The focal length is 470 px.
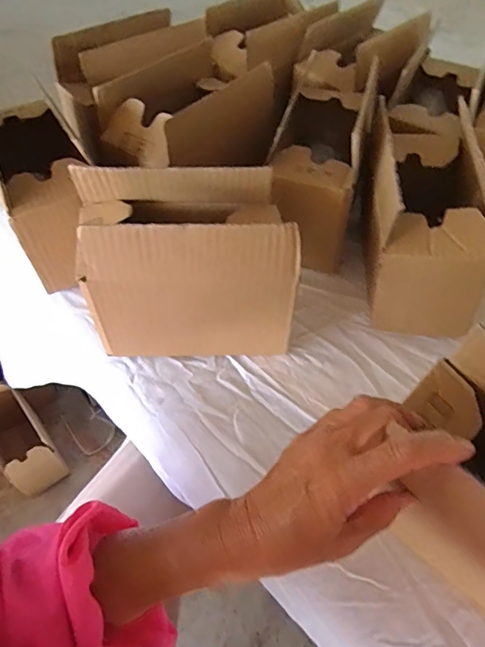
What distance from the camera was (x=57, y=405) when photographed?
115.5cm

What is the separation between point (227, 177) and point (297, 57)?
306 millimetres

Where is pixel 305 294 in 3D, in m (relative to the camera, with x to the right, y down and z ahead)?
(0.070, -0.032, 0.524)

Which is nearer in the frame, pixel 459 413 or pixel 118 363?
pixel 459 413

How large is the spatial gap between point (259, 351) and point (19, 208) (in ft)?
0.846

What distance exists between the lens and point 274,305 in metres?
0.400

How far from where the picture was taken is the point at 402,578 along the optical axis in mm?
356

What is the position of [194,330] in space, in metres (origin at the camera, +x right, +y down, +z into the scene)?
(-0.044, 0.006, 0.433)

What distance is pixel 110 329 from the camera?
43.2cm

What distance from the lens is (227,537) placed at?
27.0 centimetres

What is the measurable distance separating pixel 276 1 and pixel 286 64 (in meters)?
0.098

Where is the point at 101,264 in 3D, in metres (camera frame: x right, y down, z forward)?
(-0.109, -0.046, 0.363)

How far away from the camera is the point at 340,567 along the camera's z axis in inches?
14.21

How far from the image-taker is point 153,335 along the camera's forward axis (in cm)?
44.0

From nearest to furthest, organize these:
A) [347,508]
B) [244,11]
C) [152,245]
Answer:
[347,508]
[152,245]
[244,11]

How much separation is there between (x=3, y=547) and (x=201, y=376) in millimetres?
215

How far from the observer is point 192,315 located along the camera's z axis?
16.31 inches

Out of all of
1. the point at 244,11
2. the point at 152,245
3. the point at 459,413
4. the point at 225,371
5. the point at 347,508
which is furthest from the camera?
the point at 244,11

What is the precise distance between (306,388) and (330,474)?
0.192m

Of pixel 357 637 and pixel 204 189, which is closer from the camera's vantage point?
pixel 357 637

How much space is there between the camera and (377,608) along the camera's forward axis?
1.141 ft

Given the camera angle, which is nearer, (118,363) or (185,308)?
(185,308)

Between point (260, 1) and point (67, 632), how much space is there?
0.693 metres
